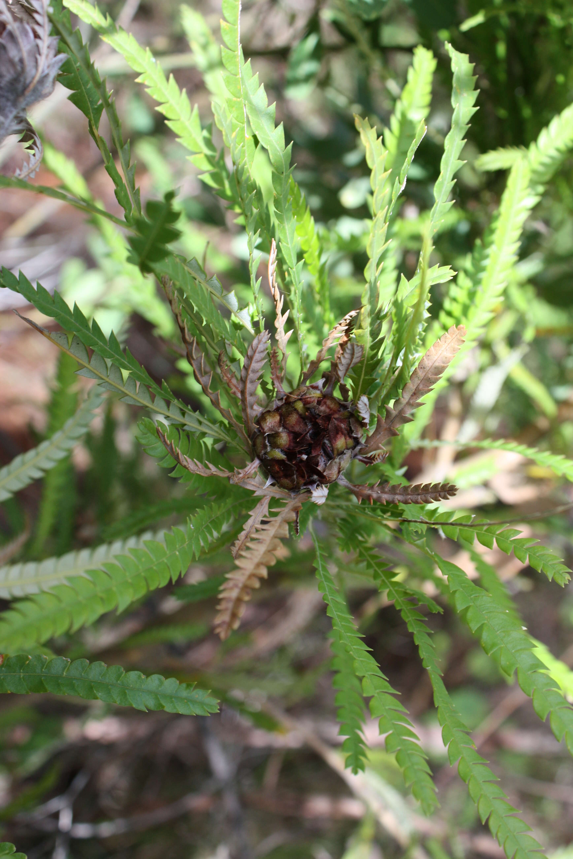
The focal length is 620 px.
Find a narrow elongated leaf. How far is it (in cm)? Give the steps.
Position in the image: (376, 692)
Opposite edges: (314, 538), (433, 808)
Apparent span = sqrt((433 - 314)^2 + (808 - 538)^2) = 295 px
Physical span ≈ 10.4 cm
Distance from the camera = focal length * physical span / apparent span = 620 * 10.4 / 295 = 21.9 cm
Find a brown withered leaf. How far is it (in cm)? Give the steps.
Position in the image: (252, 565)
Opposite edges: (217, 634), (291, 498)
Apparent span = sqrt((291 - 217)^2 + (634 - 498)^2) = 155 px
Physical span ≈ 5.4 cm
Distance from the camera = focal length * physical span / apparent span = 620 * 5.4 / 155 = 21.6 cm
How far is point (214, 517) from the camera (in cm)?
24.3
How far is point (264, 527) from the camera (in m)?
0.218
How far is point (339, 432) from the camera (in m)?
0.237
